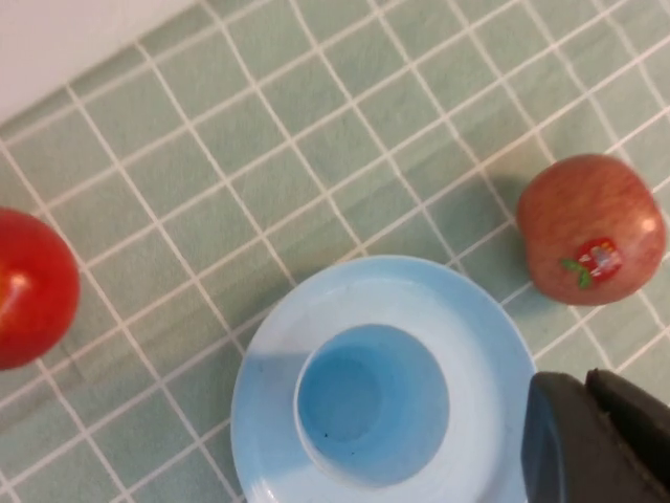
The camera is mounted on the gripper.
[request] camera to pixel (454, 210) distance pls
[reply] 16.8 inches
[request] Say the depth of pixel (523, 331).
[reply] 16.6 inches
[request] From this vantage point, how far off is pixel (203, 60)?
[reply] 16.2 inches
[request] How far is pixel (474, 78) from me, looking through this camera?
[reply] 17.5 inches
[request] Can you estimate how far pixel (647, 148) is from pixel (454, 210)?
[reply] 6.0 inches
